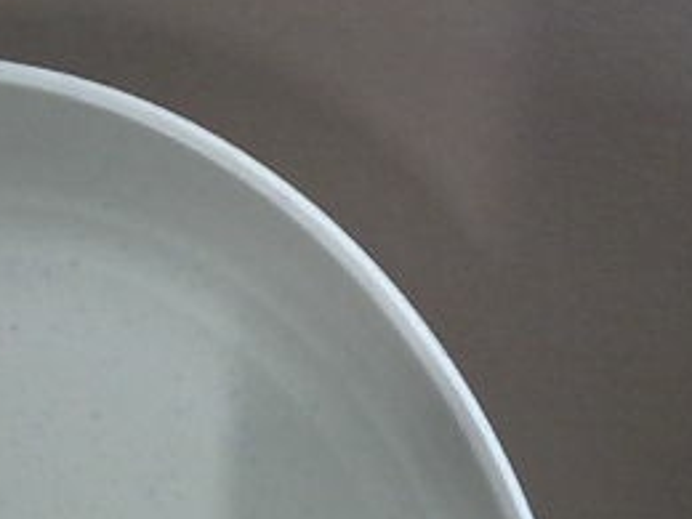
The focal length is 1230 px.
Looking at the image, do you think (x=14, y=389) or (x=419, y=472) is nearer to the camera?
(x=419, y=472)

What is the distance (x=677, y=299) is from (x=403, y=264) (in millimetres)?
42

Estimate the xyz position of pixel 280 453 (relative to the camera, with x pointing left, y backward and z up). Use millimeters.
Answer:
(10, -192, -29)

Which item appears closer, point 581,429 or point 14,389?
point 581,429

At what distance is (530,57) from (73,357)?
0.281 feet

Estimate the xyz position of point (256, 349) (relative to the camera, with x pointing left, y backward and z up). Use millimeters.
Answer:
(13, -191, -14)

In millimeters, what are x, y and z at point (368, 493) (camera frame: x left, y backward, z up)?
(-4, -186, -34)

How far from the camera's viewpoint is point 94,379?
0.20m

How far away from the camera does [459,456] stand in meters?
0.18

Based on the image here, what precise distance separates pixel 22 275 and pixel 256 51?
5.1 cm

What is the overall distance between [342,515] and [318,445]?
0.01m

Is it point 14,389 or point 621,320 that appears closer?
point 621,320

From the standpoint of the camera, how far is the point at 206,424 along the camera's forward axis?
7.69 inches

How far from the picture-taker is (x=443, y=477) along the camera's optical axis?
0.18 metres

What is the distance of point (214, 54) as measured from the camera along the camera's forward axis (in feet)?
0.65

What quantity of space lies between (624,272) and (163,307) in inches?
2.78

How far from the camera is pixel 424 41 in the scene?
18.8 centimetres

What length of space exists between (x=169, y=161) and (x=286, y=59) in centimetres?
2.6

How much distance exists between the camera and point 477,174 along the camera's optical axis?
0.19m

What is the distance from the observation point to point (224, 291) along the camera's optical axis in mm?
191

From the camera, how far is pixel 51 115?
0.18m
